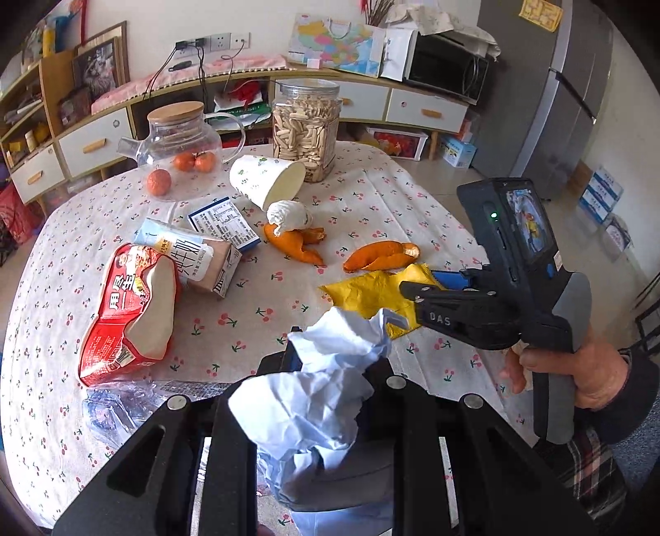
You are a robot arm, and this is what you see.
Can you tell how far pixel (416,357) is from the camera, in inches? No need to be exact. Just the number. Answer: 8
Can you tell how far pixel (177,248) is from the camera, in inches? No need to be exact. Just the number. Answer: 8
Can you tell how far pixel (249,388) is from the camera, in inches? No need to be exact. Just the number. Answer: 3
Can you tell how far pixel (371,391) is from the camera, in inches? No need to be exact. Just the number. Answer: 3
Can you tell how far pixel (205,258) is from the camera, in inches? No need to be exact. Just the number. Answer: 8
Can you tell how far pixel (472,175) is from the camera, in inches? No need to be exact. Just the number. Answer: 48
